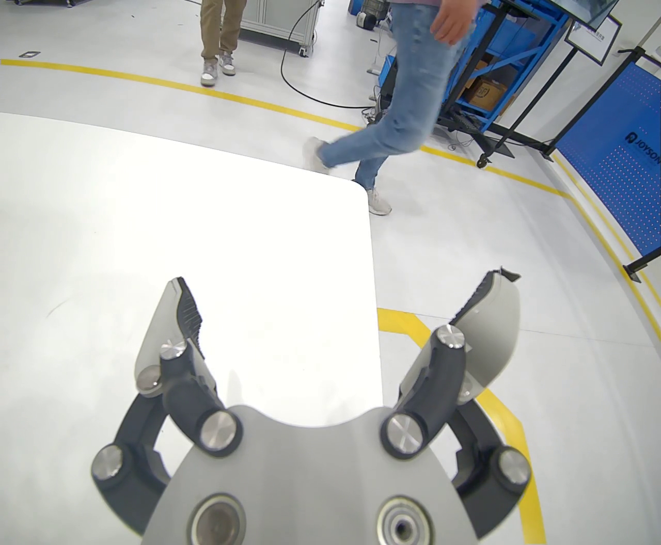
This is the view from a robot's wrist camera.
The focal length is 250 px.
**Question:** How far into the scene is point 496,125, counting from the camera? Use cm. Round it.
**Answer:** 236

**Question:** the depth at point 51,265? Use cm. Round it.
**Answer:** 26

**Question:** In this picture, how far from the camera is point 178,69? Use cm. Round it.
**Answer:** 176

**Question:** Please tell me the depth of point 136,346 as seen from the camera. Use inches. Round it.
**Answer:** 9

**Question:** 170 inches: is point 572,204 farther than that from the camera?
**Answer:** No.

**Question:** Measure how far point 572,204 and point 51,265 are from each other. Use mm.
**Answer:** 3195

